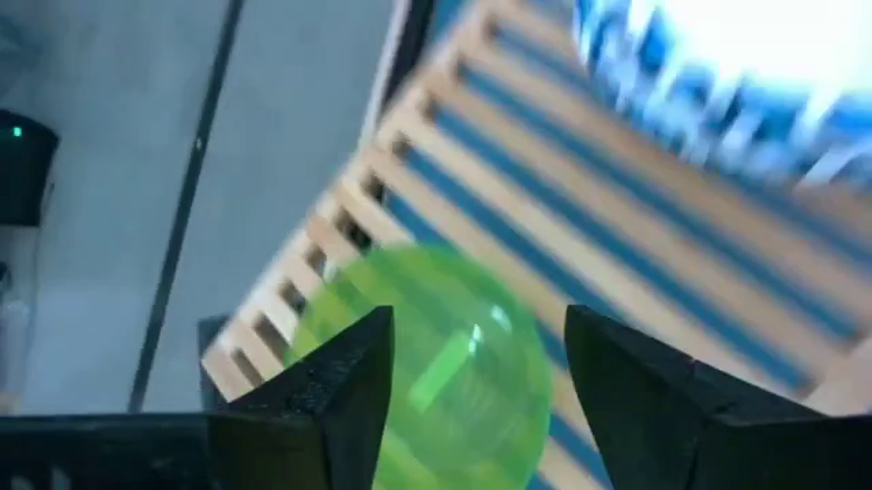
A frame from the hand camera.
end effector tip to the green bowl at (435, 357) distance = 11.3 cm.
